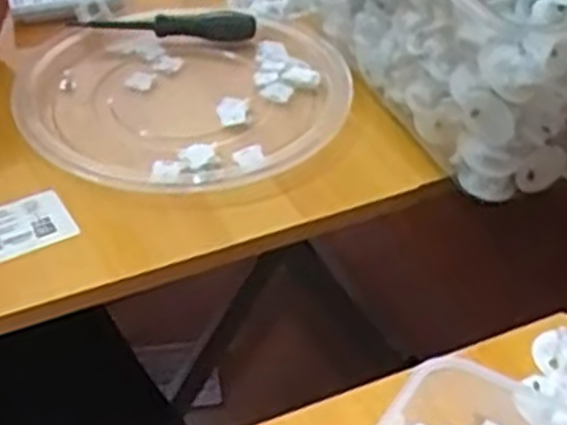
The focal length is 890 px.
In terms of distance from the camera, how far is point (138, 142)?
605mm

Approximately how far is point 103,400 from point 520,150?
13.62 inches

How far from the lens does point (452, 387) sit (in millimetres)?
408

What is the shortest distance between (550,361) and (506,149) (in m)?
0.125

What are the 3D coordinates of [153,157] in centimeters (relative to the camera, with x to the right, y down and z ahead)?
(-8.6, -3.7, 58.7)

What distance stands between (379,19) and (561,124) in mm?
152

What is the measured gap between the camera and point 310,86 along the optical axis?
25.83 inches

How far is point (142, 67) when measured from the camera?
26.52 inches

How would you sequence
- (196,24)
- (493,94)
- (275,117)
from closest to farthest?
(493,94), (275,117), (196,24)

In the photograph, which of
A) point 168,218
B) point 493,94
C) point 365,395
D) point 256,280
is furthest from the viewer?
point 256,280

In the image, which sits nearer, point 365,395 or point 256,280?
point 365,395

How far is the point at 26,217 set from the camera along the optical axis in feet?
1.761

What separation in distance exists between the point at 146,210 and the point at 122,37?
0.210m

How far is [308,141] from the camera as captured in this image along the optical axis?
1.939 feet

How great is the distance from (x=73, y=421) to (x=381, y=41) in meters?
0.358

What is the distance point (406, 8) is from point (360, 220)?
0.136 m

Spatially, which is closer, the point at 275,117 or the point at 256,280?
the point at 275,117

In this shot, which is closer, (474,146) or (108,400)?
(474,146)

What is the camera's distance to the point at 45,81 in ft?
2.092

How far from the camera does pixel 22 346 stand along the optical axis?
59.3cm

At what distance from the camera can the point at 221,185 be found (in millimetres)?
563

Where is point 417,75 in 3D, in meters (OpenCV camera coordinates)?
(0.086, -0.088, 0.581)

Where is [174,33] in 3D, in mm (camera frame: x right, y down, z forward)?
(-87, -142, 705)
